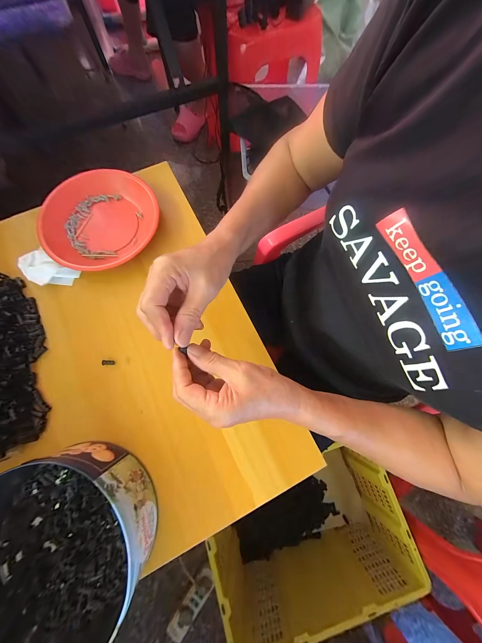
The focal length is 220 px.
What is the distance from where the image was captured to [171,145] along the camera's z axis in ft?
3.815

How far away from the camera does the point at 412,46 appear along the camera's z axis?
142 mm

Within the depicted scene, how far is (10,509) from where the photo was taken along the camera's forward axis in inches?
10.95

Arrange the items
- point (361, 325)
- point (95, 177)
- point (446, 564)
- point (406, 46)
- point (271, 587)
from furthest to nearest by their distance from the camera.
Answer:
1. point (271, 587)
2. point (446, 564)
3. point (95, 177)
4. point (361, 325)
5. point (406, 46)

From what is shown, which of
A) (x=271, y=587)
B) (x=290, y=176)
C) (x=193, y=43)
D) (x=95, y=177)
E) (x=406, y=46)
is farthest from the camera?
(x=193, y=43)

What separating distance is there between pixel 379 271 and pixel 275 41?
0.927 meters

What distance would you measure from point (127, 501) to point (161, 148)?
58.38 inches

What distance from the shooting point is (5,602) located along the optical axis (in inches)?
9.87

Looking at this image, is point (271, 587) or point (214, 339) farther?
point (271, 587)

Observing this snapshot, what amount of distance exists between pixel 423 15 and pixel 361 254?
144 millimetres

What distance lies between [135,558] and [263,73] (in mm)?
1198

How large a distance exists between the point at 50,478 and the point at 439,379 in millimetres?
445

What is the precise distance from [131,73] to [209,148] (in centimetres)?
70.2

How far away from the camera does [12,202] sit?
947 millimetres

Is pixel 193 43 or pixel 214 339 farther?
pixel 193 43

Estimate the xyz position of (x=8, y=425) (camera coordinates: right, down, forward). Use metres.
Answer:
(-0.305, 0.136, 0.286)

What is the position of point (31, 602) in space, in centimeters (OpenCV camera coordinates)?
(-24.1, 32.3, 25.1)

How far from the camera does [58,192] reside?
37.6cm

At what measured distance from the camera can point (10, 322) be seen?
33.2 cm

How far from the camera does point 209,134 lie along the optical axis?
993 millimetres

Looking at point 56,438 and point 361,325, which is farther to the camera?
point 56,438

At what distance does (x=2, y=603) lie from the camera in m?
0.250

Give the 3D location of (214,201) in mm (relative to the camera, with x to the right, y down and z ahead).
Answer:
(-125, -574, 1042)
